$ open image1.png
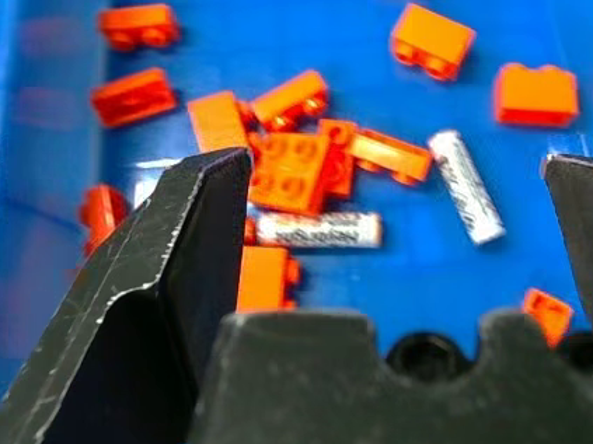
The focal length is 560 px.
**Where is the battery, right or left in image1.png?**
right

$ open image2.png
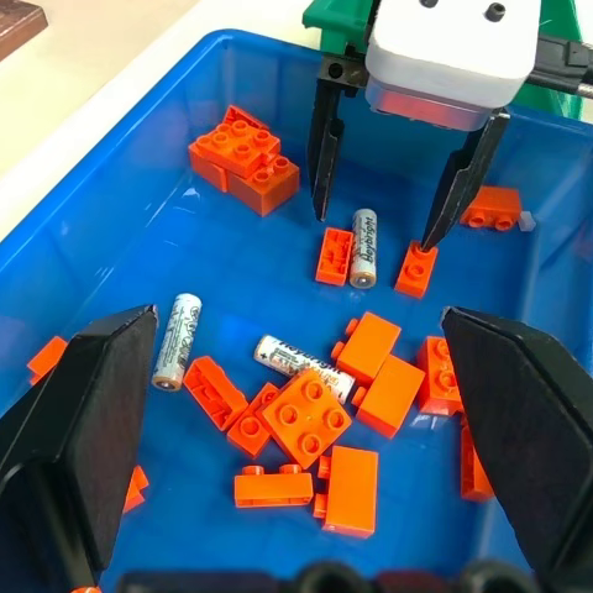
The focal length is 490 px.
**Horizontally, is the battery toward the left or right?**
left

